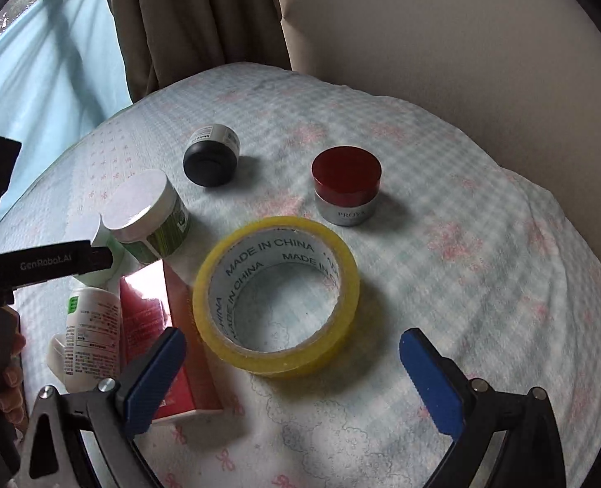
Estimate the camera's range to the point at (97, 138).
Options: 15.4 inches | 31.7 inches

15.4 inches

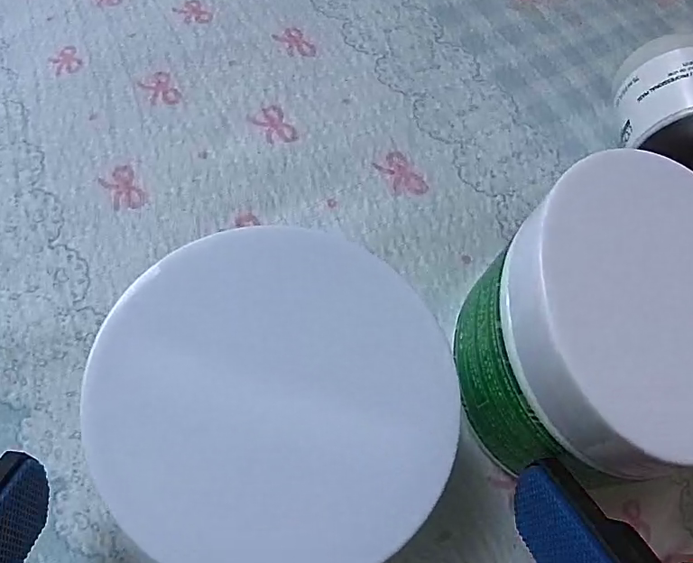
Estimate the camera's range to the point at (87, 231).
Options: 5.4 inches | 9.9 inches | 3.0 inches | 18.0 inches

5.4 inches

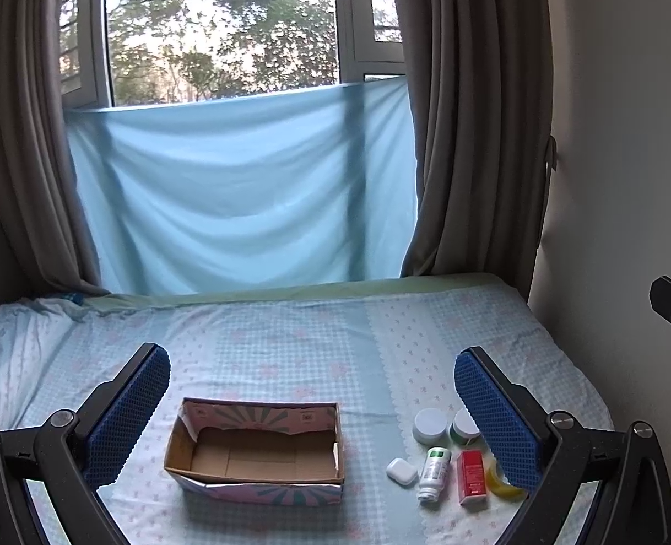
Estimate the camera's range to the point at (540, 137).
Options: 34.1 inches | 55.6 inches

34.1 inches

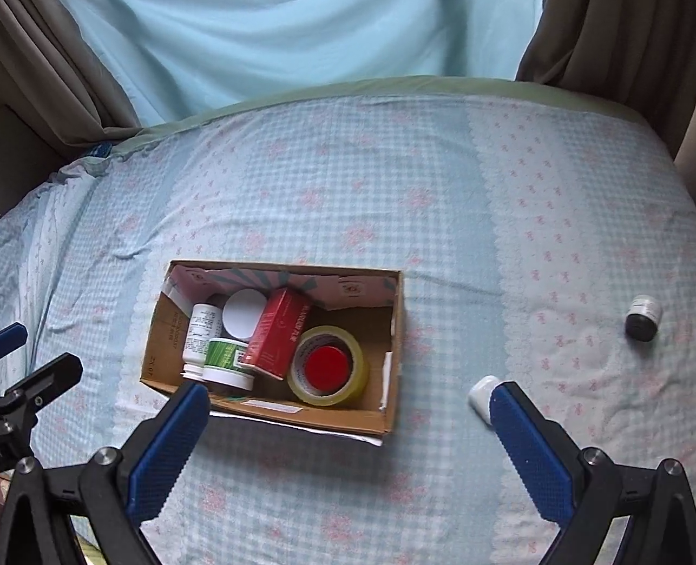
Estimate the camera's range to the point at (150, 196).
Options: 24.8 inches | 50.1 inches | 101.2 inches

24.8 inches

